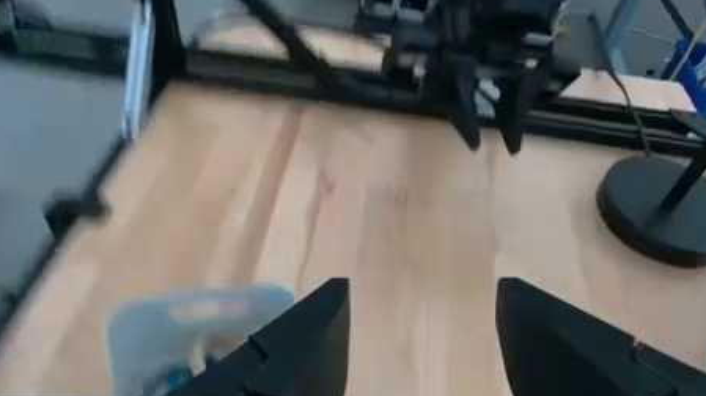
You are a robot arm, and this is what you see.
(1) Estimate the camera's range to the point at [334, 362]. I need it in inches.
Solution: 3.4
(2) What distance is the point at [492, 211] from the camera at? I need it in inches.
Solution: 22.3
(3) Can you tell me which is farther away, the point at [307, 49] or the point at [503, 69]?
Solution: point at [307, 49]
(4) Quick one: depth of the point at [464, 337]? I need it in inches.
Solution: 18.0
